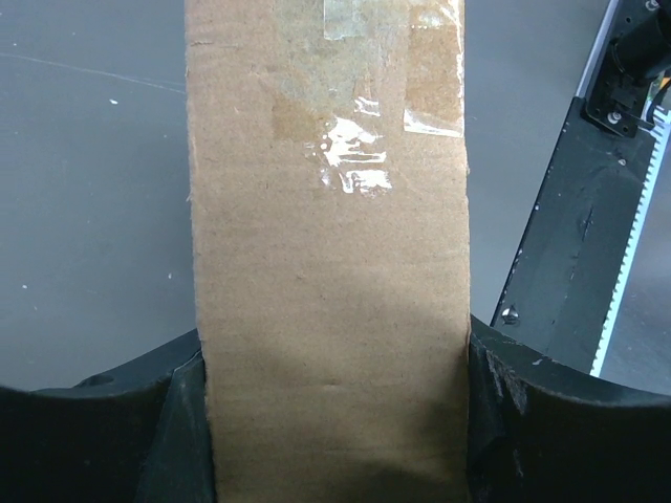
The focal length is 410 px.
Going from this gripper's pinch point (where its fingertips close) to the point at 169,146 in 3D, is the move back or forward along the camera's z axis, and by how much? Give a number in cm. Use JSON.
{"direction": "forward", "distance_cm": 20.8}

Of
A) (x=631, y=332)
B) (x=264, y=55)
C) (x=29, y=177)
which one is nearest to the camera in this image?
(x=264, y=55)

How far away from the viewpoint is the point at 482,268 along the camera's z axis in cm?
40.8

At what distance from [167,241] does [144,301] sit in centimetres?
5.2

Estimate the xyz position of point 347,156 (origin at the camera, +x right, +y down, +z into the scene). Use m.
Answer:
(0.001, -0.020, 0.086)

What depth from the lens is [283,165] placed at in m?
0.085

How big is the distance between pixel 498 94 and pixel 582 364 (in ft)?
0.972

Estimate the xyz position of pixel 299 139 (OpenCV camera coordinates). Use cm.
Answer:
(-0.9, -2.3, 8.5)

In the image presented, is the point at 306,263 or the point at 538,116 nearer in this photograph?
the point at 306,263

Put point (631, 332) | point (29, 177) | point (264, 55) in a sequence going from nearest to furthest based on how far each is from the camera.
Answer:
point (264, 55) → point (29, 177) → point (631, 332)

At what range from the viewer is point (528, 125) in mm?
448

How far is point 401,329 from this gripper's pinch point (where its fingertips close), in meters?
0.061

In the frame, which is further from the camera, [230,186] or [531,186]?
[531,186]

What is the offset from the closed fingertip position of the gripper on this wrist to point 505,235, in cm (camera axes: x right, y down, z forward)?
(16.9, -3.6, 27.1)

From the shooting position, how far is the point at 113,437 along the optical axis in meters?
0.056

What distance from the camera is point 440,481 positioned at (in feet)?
0.306

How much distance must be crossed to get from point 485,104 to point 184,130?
31.0 centimetres

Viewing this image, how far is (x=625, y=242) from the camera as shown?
0.447m

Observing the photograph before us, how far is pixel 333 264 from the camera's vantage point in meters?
0.087

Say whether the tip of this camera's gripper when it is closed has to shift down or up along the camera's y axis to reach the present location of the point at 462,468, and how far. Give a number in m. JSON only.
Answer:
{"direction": "down", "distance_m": 0.031}

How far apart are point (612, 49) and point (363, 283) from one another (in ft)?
1.811

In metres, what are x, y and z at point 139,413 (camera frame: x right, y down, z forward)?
(-0.031, 0.025, 0.062)

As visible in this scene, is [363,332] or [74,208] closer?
[363,332]

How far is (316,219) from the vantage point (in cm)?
8.6

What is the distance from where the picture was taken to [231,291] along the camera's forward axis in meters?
0.086

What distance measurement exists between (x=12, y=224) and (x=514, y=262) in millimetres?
449
